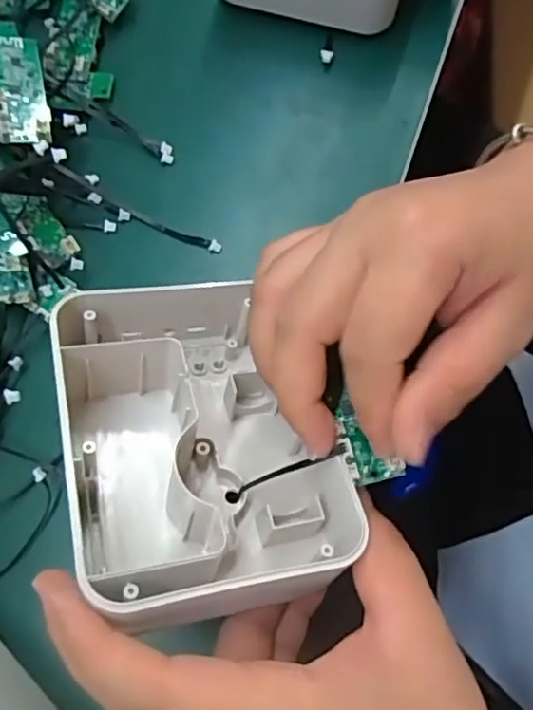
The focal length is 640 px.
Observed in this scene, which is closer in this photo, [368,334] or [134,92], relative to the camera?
[368,334]

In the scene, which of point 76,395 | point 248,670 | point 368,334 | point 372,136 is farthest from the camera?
point 372,136

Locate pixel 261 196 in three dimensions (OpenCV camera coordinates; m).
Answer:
(-0.002, -0.081, 0.328)

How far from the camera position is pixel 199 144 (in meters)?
0.334

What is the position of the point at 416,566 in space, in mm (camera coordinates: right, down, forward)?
(54, 76, 225)

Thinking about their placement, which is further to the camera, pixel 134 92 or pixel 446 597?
pixel 446 597

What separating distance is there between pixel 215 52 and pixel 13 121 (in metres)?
0.114

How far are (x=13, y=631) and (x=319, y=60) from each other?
31.6cm

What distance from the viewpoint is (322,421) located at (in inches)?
8.91

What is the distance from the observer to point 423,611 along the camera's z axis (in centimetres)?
21.5

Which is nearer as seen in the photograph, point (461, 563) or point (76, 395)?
point (76, 395)

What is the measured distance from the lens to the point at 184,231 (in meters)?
0.322

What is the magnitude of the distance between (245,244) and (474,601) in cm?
24.6

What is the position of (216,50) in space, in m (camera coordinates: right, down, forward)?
(-0.027, -0.163, 0.346)

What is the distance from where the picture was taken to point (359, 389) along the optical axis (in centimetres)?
21.4

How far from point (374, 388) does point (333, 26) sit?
0.715 feet

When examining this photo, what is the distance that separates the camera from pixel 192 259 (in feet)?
1.052

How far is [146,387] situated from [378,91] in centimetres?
19.3

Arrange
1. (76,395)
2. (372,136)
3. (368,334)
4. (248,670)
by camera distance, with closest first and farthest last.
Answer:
(248,670)
(368,334)
(76,395)
(372,136)

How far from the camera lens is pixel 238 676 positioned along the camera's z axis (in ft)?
0.612

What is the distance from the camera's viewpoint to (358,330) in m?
0.210

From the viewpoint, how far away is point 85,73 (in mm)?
335

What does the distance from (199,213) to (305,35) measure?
0.111m
